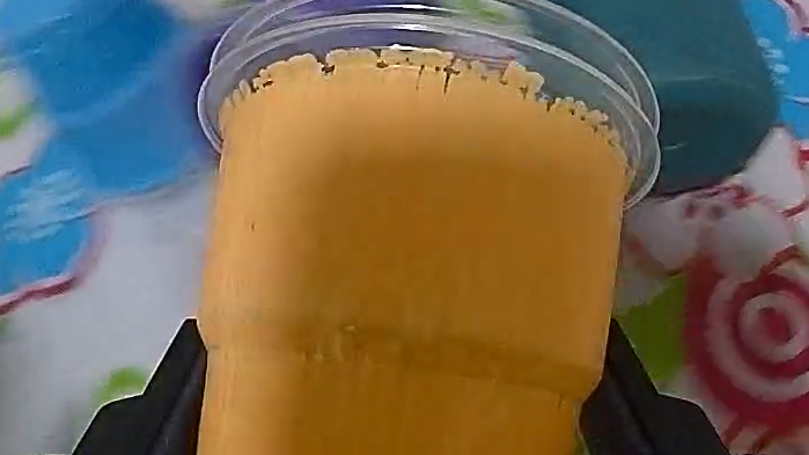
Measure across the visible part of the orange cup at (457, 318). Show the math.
Physical span ≈ 5.4 cm
Edges: (201, 280), (607, 341)
Apparent span = √((607 − 201)² + (341 − 280)²) = 411 px
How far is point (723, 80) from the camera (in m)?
0.16
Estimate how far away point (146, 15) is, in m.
0.22
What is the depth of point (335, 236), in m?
0.08
